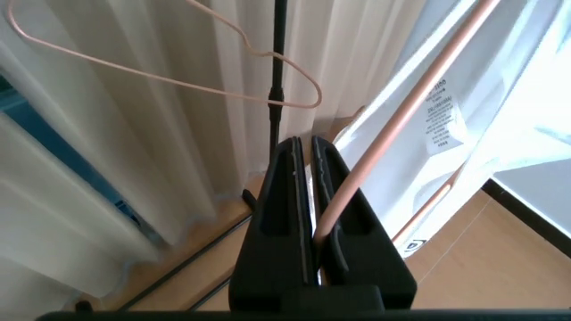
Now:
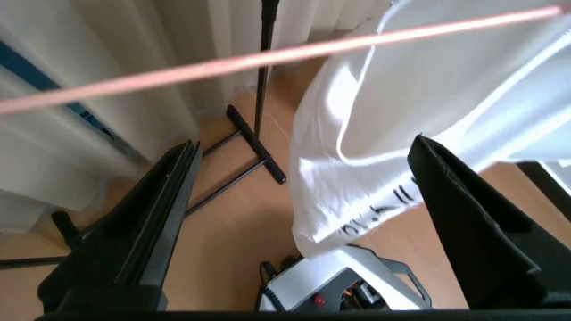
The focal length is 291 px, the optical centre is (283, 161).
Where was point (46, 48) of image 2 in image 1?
[102, 151]
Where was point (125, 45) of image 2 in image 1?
[160, 145]
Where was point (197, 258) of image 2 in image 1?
out of view
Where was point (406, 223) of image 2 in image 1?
[428, 299]
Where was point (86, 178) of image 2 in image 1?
[112, 264]
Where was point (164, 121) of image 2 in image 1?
[186, 206]
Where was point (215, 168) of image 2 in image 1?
[232, 249]
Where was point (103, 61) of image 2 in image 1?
[141, 158]
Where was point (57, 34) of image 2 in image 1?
[111, 140]
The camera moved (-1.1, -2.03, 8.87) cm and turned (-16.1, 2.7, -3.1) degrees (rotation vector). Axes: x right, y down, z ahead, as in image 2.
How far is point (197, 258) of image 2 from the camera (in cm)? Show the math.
In image 1: out of view, so can't triangulate
Estimated depth ≈ 109.6 cm
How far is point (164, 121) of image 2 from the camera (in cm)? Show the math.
In image 1: (186, 206)
Lens distortion: small
Without the rotation = (186, 206) rotated by (16.1, -2.7, 3.1) degrees = (170, 118)
Disparity in x = 170 - 164 = 6 px, too small to triangulate
Estimated depth ≈ 106.3 cm
